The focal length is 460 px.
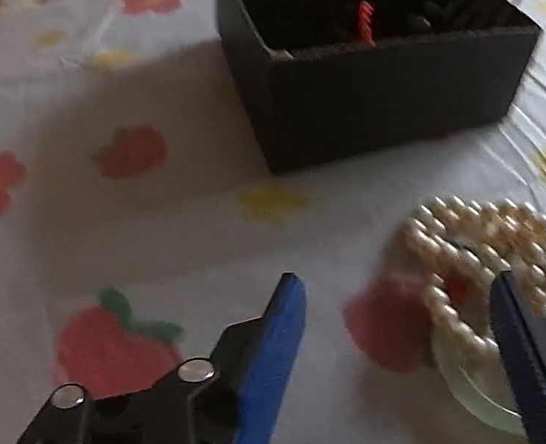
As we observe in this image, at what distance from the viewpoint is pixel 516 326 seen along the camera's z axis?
8.3cm

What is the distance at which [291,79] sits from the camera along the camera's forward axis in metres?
0.15

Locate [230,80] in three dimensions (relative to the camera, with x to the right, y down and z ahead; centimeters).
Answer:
(-2.4, -7.3, 23.3)

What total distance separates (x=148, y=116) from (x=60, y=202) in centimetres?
6.3

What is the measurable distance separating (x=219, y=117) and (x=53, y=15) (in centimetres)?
20.2

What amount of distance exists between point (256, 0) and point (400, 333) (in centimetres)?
19.8

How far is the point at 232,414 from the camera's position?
0.08 m

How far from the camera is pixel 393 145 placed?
0.19 meters

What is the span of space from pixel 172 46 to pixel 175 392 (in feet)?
0.75

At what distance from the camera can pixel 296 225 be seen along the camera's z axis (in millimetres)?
174

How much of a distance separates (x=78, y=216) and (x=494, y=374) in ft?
0.55

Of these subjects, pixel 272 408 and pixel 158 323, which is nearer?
pixel 272 408

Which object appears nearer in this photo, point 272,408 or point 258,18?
point 272,408

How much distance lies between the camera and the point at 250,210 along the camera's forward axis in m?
0.18

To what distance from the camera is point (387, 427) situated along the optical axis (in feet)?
0.41

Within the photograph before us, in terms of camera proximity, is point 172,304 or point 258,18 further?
point 258,18

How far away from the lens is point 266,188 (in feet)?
0.61

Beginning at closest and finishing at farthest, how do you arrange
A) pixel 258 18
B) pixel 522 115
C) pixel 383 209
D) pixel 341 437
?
1. pixel 341 437
2. pixel 383 209
3. pixel 522 115
4. pixel 258 18

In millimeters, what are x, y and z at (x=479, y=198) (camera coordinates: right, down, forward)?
(86, -9, 177)

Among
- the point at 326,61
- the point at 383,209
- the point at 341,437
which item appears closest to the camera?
the point at 341,437

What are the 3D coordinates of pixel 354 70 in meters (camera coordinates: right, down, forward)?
(0.028, -0.054, 0.154)

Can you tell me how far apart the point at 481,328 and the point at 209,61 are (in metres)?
0.20

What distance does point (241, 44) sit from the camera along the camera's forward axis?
0.18m
